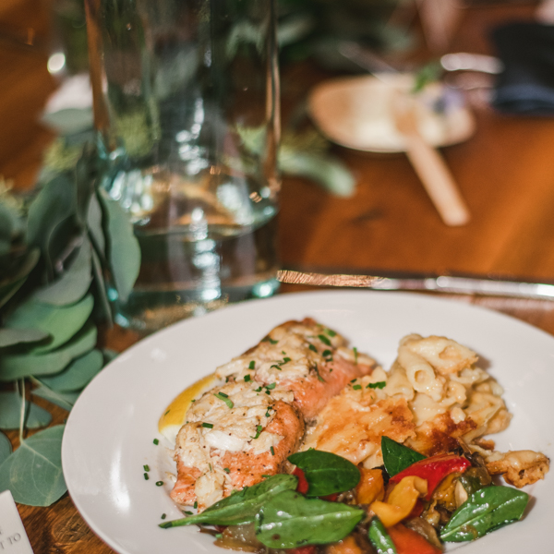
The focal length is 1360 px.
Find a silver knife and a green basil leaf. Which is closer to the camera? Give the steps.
Silver knife: pixel (470, 284), depth ≈ 82.3 cm
Green basil leaf: pixel (240, 503), depth ≈ 60.1 cm
Comparison: 60.1 < 82.3
Closer to the camera: green basil leaf
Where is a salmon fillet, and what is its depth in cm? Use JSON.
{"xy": [261, 410], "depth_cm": 64.5}
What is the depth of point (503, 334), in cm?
72.1
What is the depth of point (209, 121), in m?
0.77
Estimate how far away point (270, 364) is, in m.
0.68
